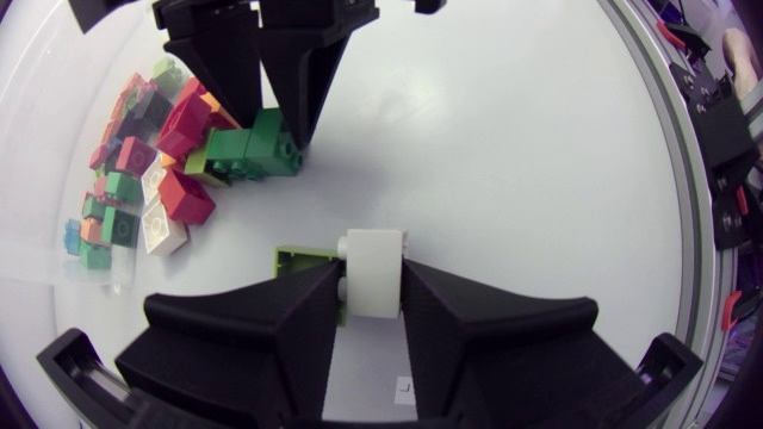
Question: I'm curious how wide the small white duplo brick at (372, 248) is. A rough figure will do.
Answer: It measures about 0.02 m.

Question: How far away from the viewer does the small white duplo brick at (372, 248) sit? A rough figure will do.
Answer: Approximately 0.09 m.

